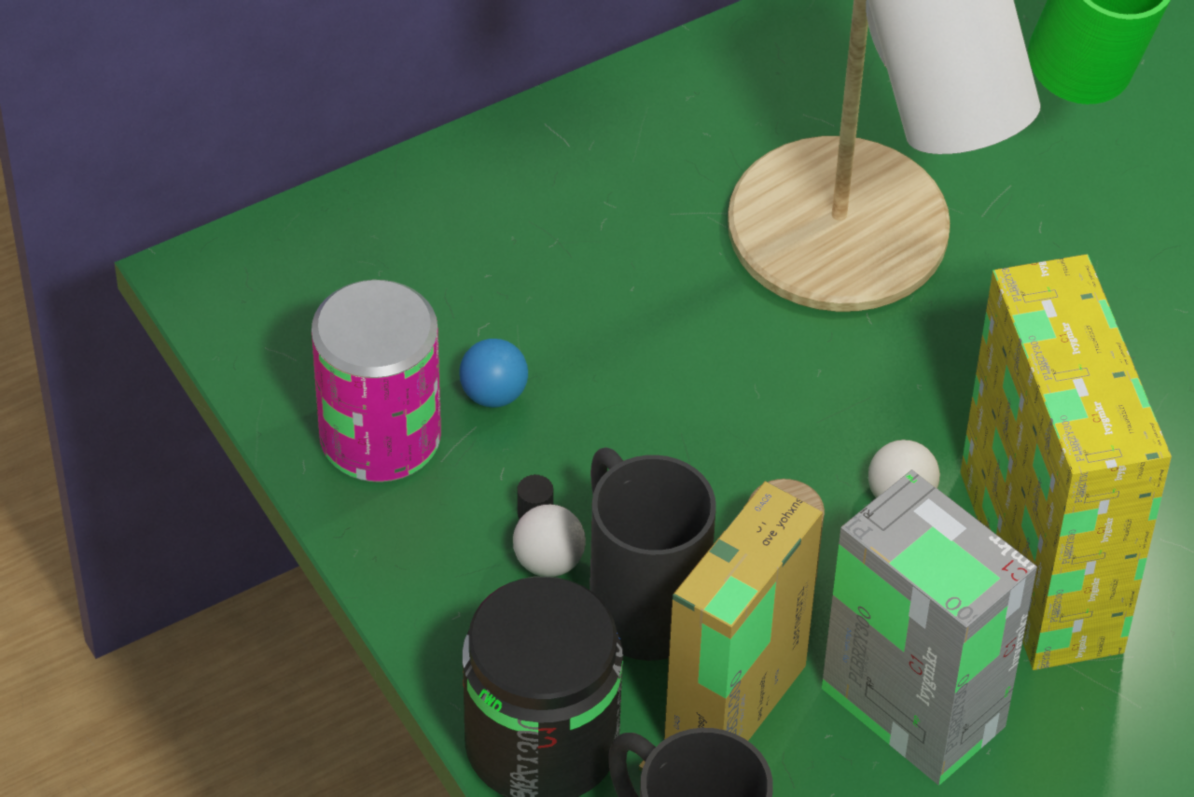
The jar at (541, 689) and pixel (357, 82): which one is nearer to the camera? Reply in plain English. -> The jar at (541, 689) is nearer.
Can you tell how far the box at (926, 625) is from the camera? [feet] Reply in plain English. -> About 6.3 ft.
how far away is pixel (1048, 553) from the camera in this shot
[feet] Reply in plain English. -> I'd estimate 6.5 ft.
How far is the ball at (493, 372) from me, looking through this camera? [feet] Reply in plain English. -> I'd estimate 7.0 ft.
